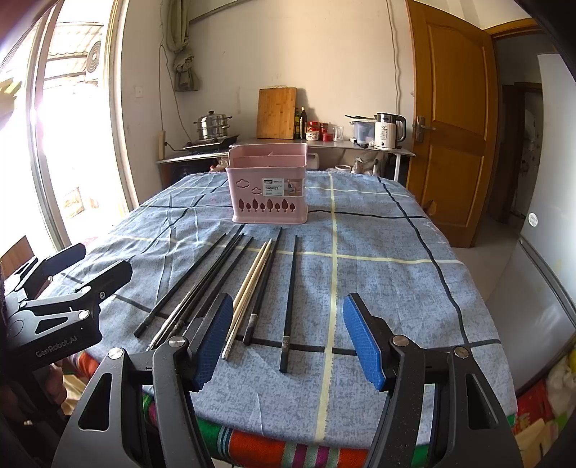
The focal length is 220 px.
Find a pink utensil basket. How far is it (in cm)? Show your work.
Position in the image: (266, 176)
Endpoints: (228, 183), (305, 183)
Span in pixels = 305 - 228 = 77 px
Actual span ≈ 14.1 cm
Distance from the camera = focal length × actual span / span in pixels = 220 × 14.1 / 77 = 40.3 cm
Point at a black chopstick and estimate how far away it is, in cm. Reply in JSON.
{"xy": [292, 272], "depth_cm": 29.2}
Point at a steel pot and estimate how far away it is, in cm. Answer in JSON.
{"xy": [212, 125], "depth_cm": 141.3}
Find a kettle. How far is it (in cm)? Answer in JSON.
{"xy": [387, 130], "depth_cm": 112.6}
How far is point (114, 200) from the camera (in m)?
1.328
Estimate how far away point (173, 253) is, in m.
0.334
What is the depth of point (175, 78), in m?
1.331
